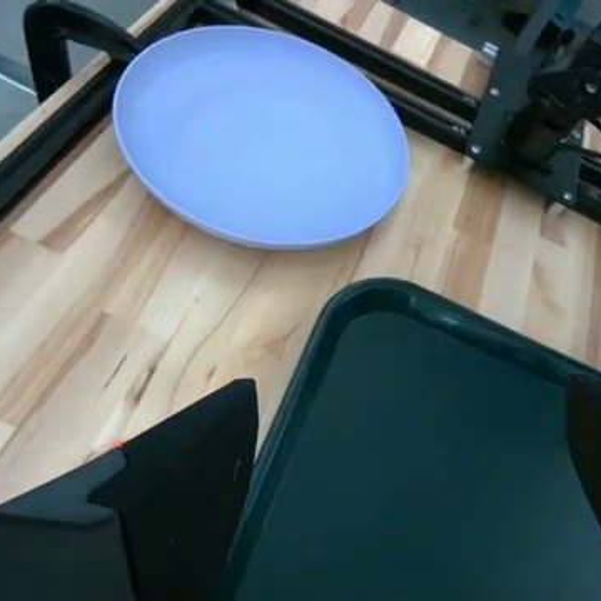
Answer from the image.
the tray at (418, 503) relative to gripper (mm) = right: 30; down: 202; forward: 210
